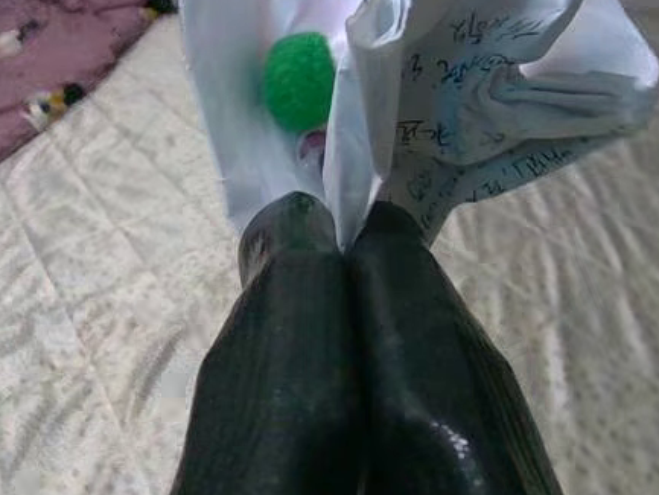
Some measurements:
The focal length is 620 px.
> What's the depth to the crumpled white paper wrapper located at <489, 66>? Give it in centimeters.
Around 11.4 cm.
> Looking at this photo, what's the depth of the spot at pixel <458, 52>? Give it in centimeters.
Close to 11.2 cm.
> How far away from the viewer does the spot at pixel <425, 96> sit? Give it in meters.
Around 0.116 m.
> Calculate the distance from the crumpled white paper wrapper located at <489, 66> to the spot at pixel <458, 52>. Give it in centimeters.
Roughly 0.6 cm.
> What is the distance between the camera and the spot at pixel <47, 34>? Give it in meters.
1.140 m.
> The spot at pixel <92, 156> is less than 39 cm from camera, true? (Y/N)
N
